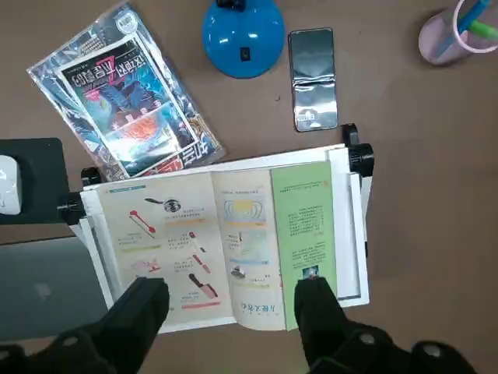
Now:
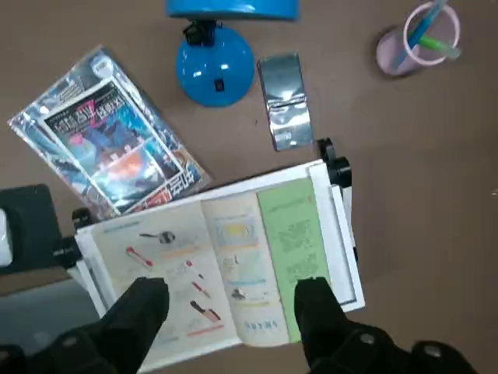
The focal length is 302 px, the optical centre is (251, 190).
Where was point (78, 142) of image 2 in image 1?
[95, 98]
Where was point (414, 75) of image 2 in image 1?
[456, 66]
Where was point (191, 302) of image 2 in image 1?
[190, 275]
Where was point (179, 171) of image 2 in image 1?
[193, 140]
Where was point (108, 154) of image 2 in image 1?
[123, 115]
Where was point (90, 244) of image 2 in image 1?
[95, 202]
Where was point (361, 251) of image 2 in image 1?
[372, 248]
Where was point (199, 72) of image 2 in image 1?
[226, 39]
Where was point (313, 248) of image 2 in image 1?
[322, 235]
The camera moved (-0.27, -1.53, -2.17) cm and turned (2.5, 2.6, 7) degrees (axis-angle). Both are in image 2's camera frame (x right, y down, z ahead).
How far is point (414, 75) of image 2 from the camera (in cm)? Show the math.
Match in image 1: (456, 66)
Lens distortion: small
With the camera's turn undone = (456, 66) rotated by (-2.5, -2.6, -7) degrees = (418, 62)
Parallax in y = 62 - 75 = -13 px
Pixels from centre = 62 - 190 = -128 px
Depth = (focal length × move down - pixels from centre × move ahead) / parallax = (302 × (-1.53) - (-128) × (-2.17)) / (-13) = (-462.06 - 277.76) / (-13) = -739.82 / (-13) = 56.9 cm
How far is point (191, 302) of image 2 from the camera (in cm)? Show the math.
Match in image 1: (190, 275)
Lens distortion: small
With the camera's turn undone = (190, 275) rotated by (-2.5, -2.6, -7) degrees = (187, 298)
Parallax in x = 187 - 191 = -4 px, too small to triangulate
Depth by eye ≈ 47.9 cm
